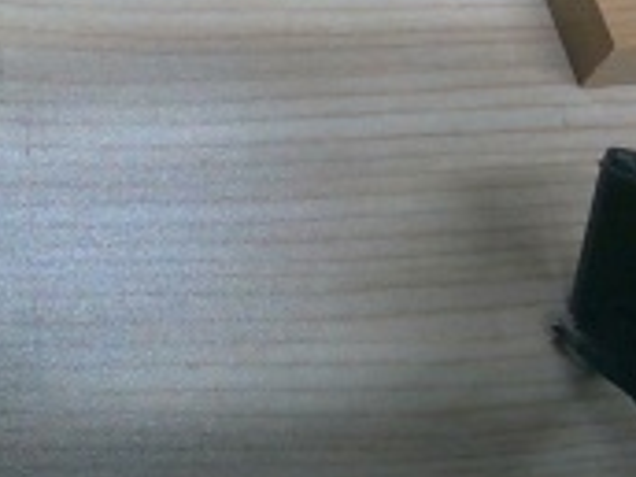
Question: The spot at pixel (12, 441): more than 7 inches from the lens or not? Reply YES or NO.
Answer: NO

Question: The spot at pixel (619, 427): more than 2.8 inches from the lens or not? Reply YES or NO.
Answer: YES

Question: The spot at pixel (94, 223): more than 8 inches from the lens or not? Reply YES or NO.
Answer: NO

Question: The spot at pixel (567, 31): more than 7 inches from the lens or not? Reply YES or NO.
Answer: NO

